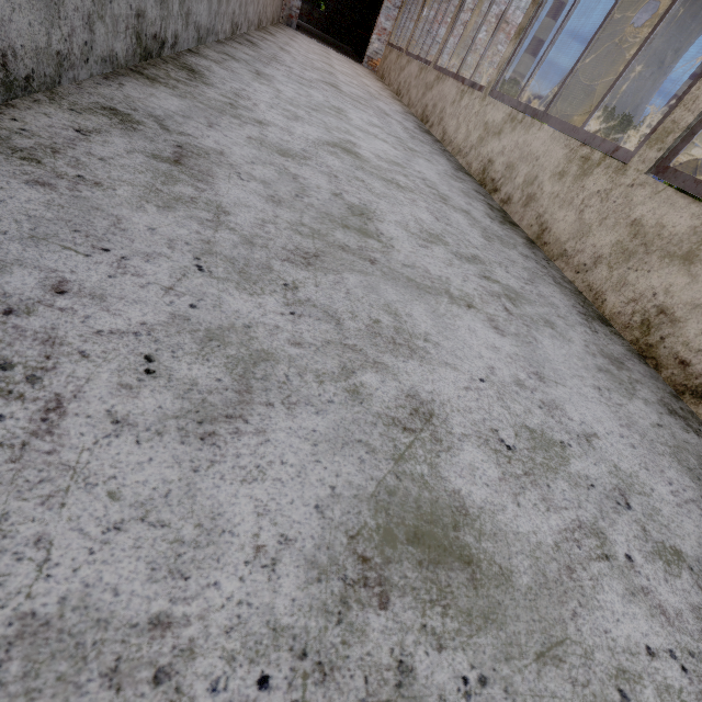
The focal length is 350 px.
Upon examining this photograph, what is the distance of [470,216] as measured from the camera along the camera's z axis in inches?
119

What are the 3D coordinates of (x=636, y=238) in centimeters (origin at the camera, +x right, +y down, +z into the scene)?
(197, -78, 242)

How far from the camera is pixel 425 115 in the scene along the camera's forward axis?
681 centimetres

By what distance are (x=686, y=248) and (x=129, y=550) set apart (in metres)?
3.01

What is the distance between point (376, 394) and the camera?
1.04 meters

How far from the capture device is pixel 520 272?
96.7 inches

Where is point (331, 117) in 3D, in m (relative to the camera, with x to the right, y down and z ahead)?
(-0.20, -2.44, 3.68)

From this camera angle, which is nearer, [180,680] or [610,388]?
[180,680]

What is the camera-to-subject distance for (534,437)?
1194 mm

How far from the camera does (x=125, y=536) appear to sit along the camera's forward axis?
574 millimetres

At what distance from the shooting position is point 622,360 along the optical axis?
2035mm

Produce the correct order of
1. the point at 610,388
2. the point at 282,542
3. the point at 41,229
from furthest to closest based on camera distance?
the point at 610,388 → the point at 41,229 → the point at 282,542

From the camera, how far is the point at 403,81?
8.80 metres

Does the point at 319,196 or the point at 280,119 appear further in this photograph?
the point at 280,119

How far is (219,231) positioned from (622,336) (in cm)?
256

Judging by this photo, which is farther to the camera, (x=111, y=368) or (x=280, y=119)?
(x=280, y=119)

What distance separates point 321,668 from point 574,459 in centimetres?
104

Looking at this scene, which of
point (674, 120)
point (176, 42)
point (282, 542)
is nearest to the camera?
point (282, 542)

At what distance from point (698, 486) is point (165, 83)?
357cm

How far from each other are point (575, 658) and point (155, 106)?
110 inches

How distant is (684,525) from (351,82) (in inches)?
325

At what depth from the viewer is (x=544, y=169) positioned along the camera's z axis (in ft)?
11.2

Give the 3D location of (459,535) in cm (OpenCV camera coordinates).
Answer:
(25, 43, 82)
